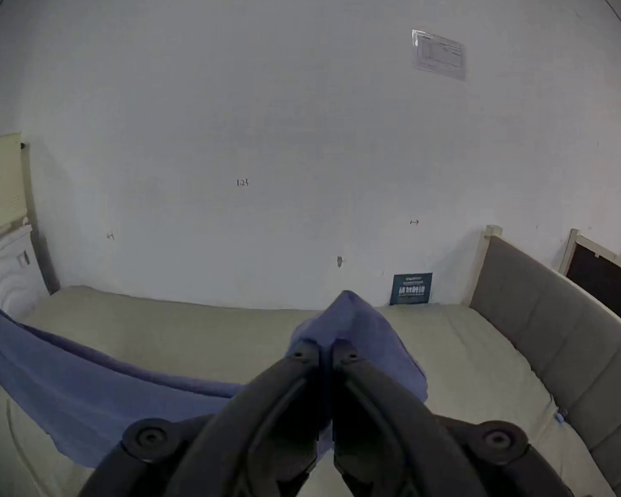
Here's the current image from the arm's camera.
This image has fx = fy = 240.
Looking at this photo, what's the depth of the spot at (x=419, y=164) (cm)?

75.0

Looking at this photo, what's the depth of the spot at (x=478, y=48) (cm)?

55.9

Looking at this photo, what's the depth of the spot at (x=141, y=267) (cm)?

88.6

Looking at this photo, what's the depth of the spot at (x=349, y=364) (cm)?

8.5

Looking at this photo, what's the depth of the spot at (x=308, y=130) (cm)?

71.1

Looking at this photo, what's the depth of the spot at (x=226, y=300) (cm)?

93.7

